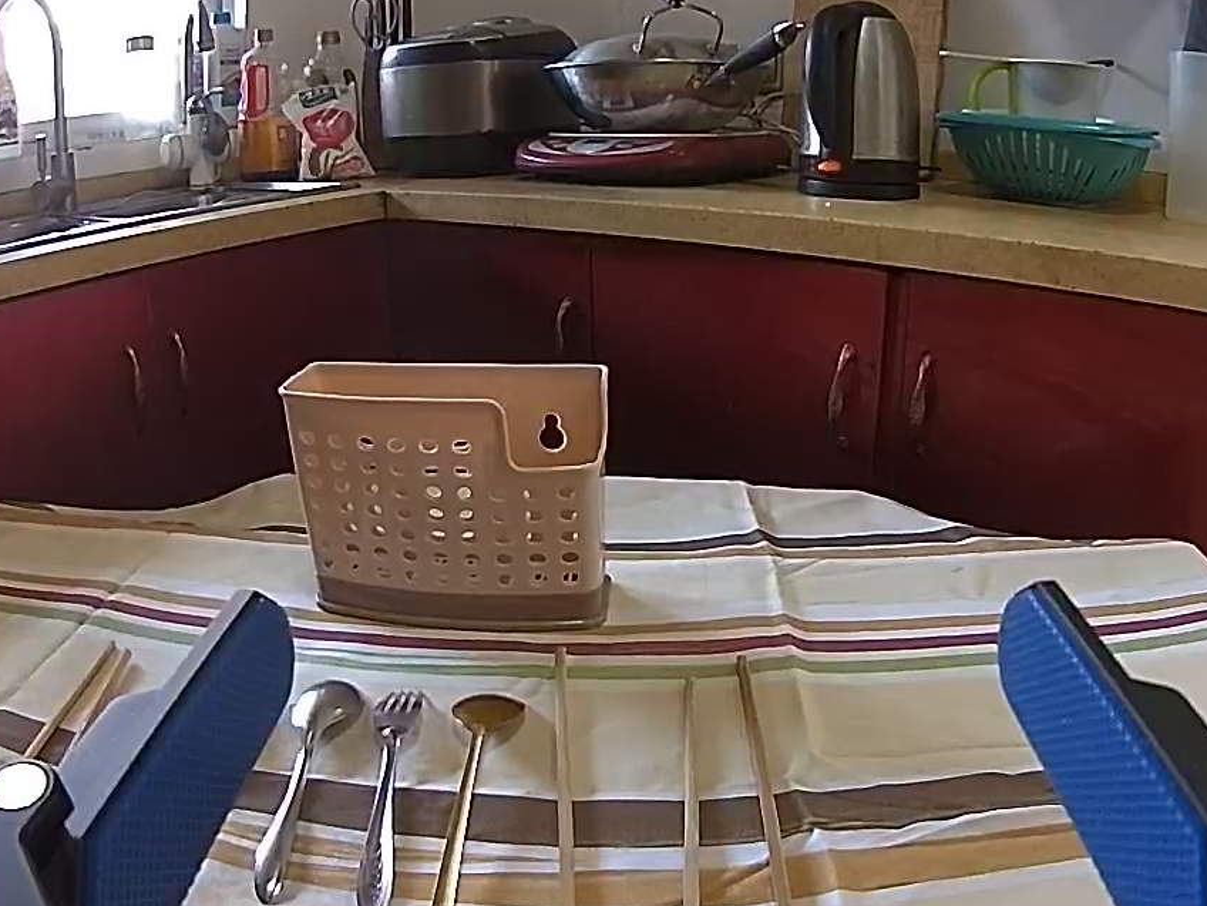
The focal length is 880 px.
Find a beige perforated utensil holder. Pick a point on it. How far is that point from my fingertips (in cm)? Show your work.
Where the fingertips would meet: at (646, 598), depth ≈ 12.9 cm
Beige perforated utensil holder: at (454, 507), depth ≈ 48.5 cm
Ahead = object depth - fingertip depth = 48.5 - 12.9 = 35.6 cm
Right of the fingertips ≈ -10.6 cm
Down from the fingertips ≈ 4.9 cm
Straight-line distance = sqrt(ahead^2 + right^2 + down^2) = sqrt(35.6^2 + (-10.6)^2 + 4.9^2) = 37.5 cm
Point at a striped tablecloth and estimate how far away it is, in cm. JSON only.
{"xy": [952, 607], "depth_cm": 51.5}
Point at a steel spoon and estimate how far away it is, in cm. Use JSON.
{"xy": [305, 771], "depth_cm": 37.1}
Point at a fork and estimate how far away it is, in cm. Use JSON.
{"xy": [386, 785], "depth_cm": 36.5}
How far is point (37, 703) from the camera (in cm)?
39.0
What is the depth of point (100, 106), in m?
1.376
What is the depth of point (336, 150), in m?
1.372
